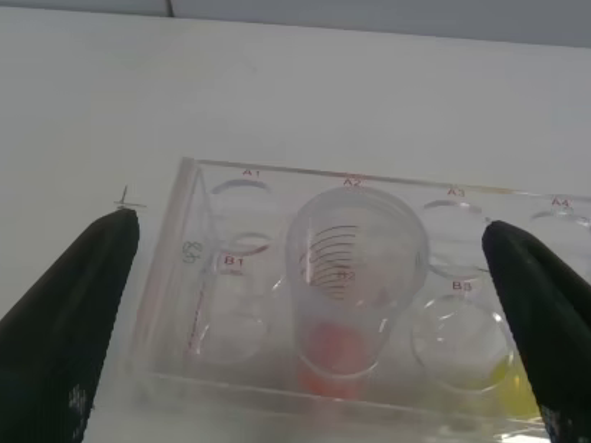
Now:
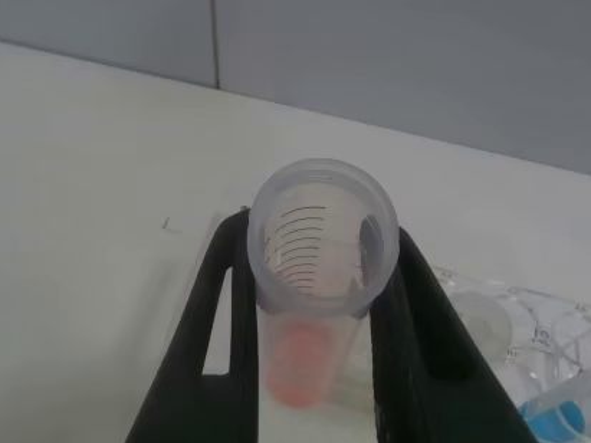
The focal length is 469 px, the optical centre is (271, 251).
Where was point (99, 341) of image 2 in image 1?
hidden
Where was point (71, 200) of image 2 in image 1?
out of view
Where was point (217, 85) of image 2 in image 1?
[171, 12]
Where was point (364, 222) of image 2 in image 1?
moved
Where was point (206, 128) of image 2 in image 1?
[161, 63]
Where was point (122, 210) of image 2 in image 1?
[59, 187]
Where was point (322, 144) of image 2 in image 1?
[321, 62]
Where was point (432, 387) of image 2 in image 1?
on the gripper
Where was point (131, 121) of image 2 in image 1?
[58, 68]
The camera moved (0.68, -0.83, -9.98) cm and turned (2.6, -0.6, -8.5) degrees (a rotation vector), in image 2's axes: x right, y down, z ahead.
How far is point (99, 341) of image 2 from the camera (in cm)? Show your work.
Same point in image 1: hidden, so can't triangulate
Estimated depth ~ 29.7 cm
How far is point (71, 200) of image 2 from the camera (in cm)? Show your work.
Same point in image 1: out of view, so can't triangulate
Estimated depth ~ 35.0 cm
